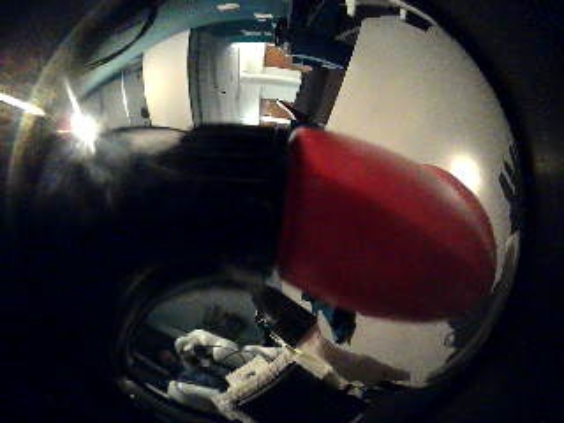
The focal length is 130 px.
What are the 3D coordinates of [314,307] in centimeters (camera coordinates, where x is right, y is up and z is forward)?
(10.9, -32.3, 36.3)

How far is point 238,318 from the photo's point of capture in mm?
1800

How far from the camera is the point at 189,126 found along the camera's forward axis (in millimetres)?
2630

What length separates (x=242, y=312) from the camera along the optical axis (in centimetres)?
184.8

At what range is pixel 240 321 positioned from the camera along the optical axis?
70.20 inches

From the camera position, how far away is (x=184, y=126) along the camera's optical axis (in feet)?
8.524

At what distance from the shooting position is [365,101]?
26.0cm

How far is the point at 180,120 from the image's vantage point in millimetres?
2460

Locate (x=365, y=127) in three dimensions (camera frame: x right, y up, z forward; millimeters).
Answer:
(221, 210, 278)

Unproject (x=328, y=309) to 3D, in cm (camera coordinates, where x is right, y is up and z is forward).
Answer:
(12.3, -26.1, 27.9)

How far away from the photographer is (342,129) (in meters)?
0.400

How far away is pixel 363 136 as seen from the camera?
287mm
